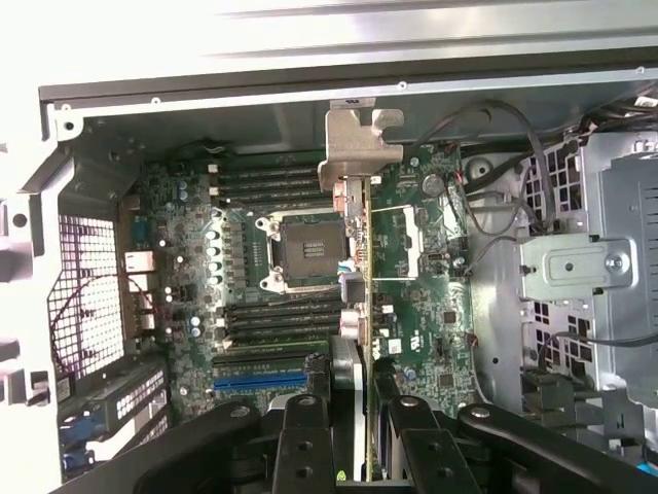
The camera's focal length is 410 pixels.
Relative to the camera, the spot at column 574, row 59 sits at a depth of 23.1 centimetres.
Looking through the camera, the spot at column 226, row 215 is about 37.1 centimetres away.
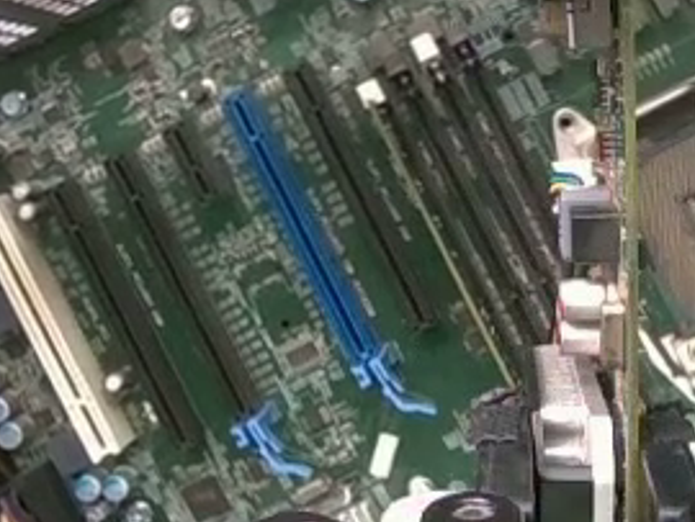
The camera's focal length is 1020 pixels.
Relative to the camera, the spot at column 73, row 279 sits at a depth of 33.5 centimetres.
Looking through the camera, the spot at column 356, row 412 is about 32.8 centimetres away.
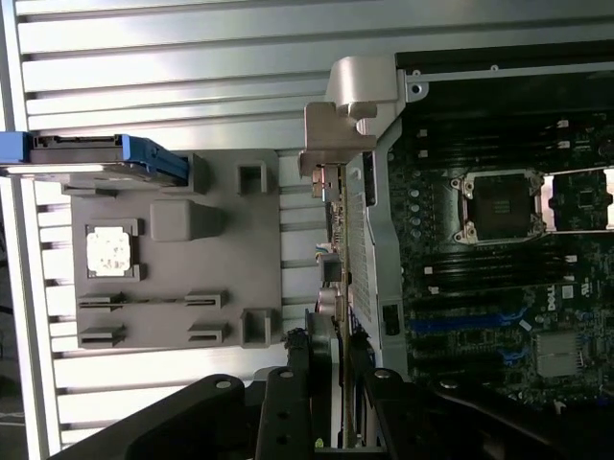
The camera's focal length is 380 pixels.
Relative to the camera, the spot at column 389, row 272 sits at a depth of 23.8 centimetres.
Looking through the camera, the spot at column 27, row 251 is about 40.3 centimetres away.
